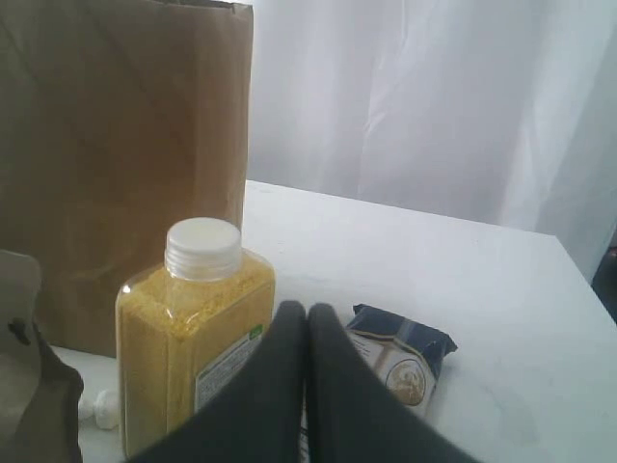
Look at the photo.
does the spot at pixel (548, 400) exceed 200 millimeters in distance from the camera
Yep.

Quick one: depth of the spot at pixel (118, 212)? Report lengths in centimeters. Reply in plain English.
The spot at pixel (118, 212) lies at roughly 30.6 centimeters from the camera.

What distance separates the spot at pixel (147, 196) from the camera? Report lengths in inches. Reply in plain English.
The spot at pixel (147, 196) lies at roughly 11.9 inches from the camera.

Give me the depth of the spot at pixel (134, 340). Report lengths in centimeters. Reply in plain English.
The spot at pixel (134, 340) sits 25.2 centimeters from the camera.

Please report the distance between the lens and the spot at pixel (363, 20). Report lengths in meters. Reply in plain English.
Relative to the camera, the spot at pixel (363, 20) sits at a depth of 0.731 meters.

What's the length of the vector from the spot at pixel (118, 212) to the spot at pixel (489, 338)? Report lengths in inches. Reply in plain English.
The straight-line distance between the spot at pixel (118, 212) and the spot at pixel (489, 338) is 14.2 inches.

